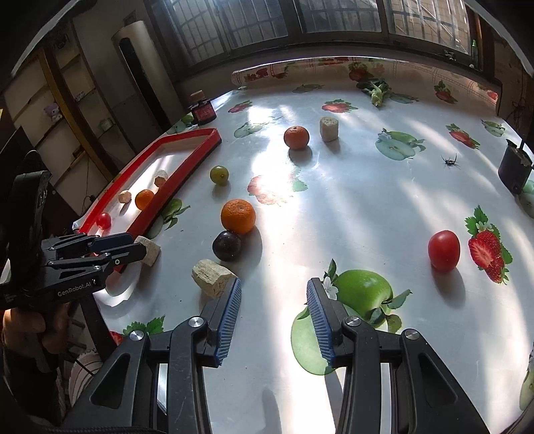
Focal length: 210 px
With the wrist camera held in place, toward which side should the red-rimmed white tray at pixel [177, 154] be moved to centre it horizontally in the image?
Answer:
Right.
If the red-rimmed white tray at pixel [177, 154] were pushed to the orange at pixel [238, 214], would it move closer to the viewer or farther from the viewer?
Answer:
Closer.
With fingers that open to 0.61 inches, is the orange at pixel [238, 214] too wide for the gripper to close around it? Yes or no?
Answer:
Yes.
